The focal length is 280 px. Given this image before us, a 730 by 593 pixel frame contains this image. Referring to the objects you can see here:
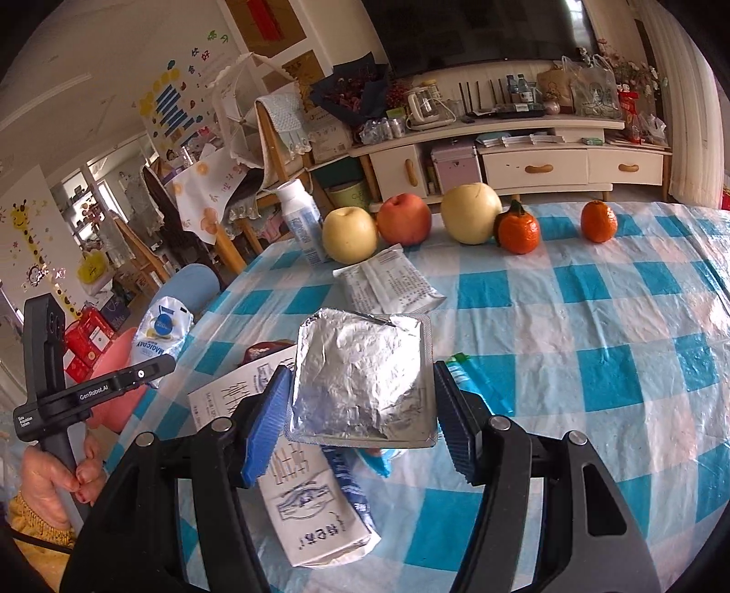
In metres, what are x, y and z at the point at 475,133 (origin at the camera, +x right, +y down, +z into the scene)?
(0.535, -0.769, 1.061)

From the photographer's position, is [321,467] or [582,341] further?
[582,341]

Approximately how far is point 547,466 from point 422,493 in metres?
0.121

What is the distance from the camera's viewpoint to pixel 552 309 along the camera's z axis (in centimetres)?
21.8

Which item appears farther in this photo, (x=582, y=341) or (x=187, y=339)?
(x=187, y=339)

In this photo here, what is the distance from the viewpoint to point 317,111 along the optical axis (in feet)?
4.483

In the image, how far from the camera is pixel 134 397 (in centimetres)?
32.1

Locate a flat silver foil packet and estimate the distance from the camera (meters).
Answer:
(365, 374), 0.115 meters

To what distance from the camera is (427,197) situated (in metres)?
1.345

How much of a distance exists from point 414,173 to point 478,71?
73.5 cm

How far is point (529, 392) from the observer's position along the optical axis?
0.174 m

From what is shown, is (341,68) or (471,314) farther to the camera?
(341,68)

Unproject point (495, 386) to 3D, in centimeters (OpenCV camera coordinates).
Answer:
(10.4, 6.8, 19.0)

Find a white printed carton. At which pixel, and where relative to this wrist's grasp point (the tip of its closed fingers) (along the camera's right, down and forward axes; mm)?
(301, 493), offset (-39, 88, 15)

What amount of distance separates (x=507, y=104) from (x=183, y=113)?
8.000ft

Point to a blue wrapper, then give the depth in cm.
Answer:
(379, 459), 15.1 cm

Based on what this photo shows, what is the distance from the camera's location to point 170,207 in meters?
1.205

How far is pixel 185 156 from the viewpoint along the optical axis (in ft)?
3.663

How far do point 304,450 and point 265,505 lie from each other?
50mm

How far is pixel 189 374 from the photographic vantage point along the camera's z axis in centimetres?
33.6
